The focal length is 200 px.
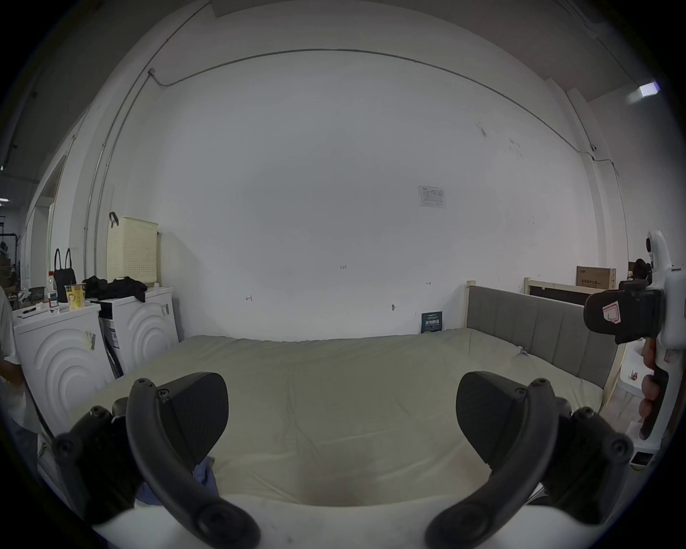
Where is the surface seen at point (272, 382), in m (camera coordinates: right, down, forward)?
(-0.289, 0.441, 0.727)

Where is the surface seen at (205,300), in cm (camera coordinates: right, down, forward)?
(-99.4, 18.4, 124.4)

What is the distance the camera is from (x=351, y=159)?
4.186 feet

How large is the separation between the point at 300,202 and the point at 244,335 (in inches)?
39.09

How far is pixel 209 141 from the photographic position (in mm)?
1163

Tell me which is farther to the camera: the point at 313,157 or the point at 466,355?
the point at 313,157

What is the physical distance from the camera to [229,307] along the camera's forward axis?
1261mm

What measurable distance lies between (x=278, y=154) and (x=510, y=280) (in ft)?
7.165

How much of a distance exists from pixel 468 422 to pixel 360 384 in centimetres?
76.9

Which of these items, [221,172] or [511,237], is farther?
[511,237]

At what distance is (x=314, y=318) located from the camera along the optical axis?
131.2 centimetres

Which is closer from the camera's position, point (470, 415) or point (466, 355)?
point (470, 415)

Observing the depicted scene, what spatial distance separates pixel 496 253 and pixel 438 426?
1.538 m

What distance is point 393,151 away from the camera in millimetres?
1296

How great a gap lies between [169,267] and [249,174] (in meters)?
0.944

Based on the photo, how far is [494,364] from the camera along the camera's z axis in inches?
27.71

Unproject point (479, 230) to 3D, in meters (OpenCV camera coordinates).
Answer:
(1.108, -0.363, 1.388)

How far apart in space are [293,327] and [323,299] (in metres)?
0.282

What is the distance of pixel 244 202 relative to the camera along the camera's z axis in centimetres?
123.3

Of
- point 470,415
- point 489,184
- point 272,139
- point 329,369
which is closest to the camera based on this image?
point 470,415

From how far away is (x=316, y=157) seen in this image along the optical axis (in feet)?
4.117

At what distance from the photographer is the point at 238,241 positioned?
1246mm

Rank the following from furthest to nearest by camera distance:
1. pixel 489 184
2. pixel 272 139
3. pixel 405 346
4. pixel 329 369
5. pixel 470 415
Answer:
pixel 489 184 → pixel 272 139 → pixel 405 346 → pixel 329 369 → pixel 470 415
